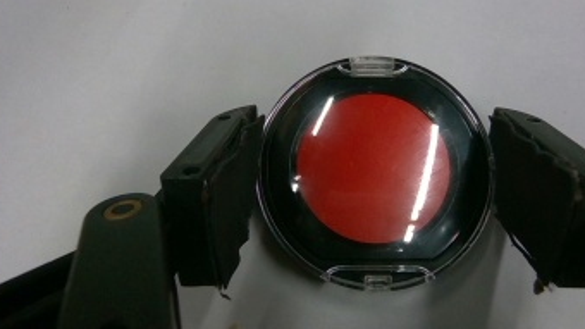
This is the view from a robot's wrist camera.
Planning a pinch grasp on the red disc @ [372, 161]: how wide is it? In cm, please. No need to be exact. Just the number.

4

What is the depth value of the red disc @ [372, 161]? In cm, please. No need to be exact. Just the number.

9

